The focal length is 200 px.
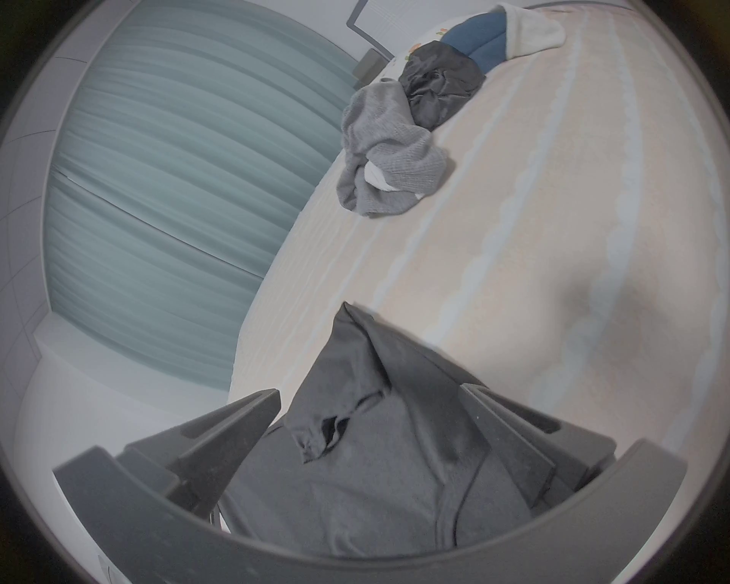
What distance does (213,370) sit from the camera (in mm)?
1704

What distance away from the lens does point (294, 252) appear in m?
0.636

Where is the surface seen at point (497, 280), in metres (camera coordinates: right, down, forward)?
(0.083, -0.007, 0.109)

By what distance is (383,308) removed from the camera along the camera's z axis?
18.1cm

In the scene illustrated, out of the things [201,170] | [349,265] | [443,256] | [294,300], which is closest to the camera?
[443,256]

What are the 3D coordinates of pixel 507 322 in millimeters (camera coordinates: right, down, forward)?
(81, 17, 96)

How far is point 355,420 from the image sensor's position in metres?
0.148

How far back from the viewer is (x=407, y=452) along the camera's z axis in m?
0.105

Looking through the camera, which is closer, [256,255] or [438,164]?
[438,164]

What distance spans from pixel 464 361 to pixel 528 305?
0.050 m

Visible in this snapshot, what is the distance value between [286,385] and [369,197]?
302 millimetres

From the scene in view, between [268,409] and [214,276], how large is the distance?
5.378 feet

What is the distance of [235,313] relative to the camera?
149.4 centimetres

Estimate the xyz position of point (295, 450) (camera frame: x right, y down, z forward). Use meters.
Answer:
(-0.084, 0.192, 0.192)

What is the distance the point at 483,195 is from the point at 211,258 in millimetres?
1628

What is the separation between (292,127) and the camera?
97.5 centimetres

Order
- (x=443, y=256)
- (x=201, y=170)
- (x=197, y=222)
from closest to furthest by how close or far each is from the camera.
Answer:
(x=443, y=256) → (x=201, y=170) → (x=197, y=222)

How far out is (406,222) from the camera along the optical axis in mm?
205

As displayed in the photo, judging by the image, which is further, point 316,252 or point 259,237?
point 259,237

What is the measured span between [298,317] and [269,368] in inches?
5.76

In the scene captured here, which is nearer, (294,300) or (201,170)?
(294,300)

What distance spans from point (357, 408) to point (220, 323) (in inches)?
72.78

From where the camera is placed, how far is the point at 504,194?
0.122 meters
